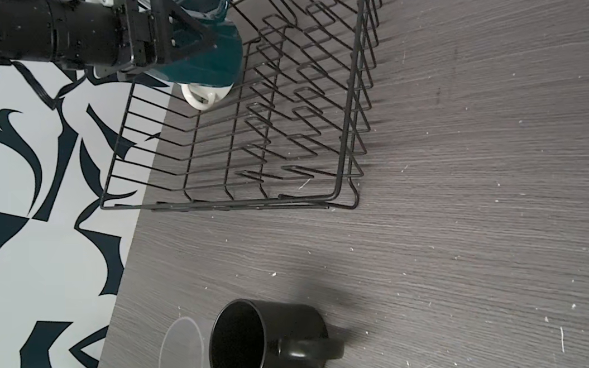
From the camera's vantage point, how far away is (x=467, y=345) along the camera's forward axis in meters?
0.309

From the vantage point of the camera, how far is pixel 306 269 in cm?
45.4

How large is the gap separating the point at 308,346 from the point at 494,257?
0.181 metres

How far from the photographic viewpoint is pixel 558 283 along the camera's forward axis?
275mm

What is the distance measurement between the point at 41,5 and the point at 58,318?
56.8 centimetres

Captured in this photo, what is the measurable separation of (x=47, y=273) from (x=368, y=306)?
0.610 m

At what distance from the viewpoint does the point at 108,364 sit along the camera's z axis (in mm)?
699

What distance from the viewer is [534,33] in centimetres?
33.9

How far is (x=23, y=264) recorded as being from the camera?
690 mm

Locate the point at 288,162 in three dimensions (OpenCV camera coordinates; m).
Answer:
(-0.007, -0.028, 0.523)

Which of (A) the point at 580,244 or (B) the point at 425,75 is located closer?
(A) the point at 580,244

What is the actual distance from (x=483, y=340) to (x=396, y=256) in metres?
0.109

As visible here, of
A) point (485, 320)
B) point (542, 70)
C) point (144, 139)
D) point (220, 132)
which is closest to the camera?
point (485, 320)

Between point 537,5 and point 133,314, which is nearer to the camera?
point 537,5

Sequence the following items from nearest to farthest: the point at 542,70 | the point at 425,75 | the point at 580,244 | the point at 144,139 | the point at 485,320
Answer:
the point at 580,244 < the point at 485,320 < the point at 542,70 < the point at 425,75 < the point at 144,139

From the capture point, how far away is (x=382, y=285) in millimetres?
379

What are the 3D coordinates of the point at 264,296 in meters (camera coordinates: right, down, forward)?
(-0.036, 0.136, 0.489)

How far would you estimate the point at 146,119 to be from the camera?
818 mm

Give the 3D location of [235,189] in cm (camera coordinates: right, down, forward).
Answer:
(-8.8, 0.8, 58.6)

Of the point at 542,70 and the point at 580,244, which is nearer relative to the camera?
the point at 580,244

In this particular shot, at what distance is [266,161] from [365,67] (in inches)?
7.53

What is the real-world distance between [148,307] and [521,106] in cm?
62.8

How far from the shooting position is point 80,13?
1.207 ft
